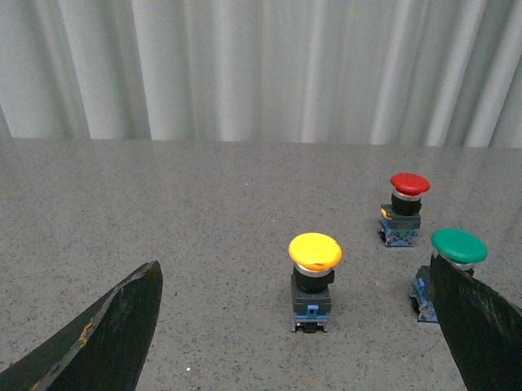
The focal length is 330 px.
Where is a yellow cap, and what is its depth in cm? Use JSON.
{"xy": [316, 252], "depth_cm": 23.9}
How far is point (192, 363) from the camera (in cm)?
23.8
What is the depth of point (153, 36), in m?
0.572
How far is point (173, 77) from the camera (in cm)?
61.8
